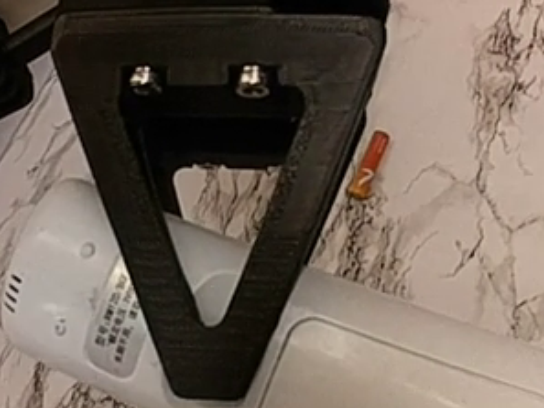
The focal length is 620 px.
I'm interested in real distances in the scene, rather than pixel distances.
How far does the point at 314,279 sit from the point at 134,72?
0.186 feet

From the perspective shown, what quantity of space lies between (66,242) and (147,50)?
0.156ft

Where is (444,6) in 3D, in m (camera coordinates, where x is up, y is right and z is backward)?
(0.135, 0.118, -0.398)

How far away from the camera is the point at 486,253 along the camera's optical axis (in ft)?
0.982

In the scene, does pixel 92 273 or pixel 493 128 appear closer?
pixel 92 273

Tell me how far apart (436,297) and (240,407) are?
19.9 cm

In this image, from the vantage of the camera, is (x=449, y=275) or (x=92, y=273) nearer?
(x=92, y=273)

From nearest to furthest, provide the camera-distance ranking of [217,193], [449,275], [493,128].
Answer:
[449,275], [493,128], [217,193]

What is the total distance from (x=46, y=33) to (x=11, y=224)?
440mm

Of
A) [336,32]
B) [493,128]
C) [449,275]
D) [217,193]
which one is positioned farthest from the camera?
[217,193]

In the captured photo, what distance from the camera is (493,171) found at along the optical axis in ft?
1.049

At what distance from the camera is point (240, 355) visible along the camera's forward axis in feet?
0.387

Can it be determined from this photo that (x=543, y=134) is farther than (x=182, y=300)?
Yes

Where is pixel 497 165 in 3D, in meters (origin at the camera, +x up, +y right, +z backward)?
(0.020, 0.122, -0.320)

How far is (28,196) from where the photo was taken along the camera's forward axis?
0.548 meters

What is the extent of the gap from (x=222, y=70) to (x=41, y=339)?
0.074m

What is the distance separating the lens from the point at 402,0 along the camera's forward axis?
1.381ft

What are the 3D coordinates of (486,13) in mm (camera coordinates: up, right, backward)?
(124, 141, -376)

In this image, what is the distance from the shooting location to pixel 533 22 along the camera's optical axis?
351 mm

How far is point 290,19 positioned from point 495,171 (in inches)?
9.36

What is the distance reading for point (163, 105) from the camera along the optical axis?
0.415 feet

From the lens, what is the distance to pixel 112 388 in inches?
5.18

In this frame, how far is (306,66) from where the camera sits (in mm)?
113
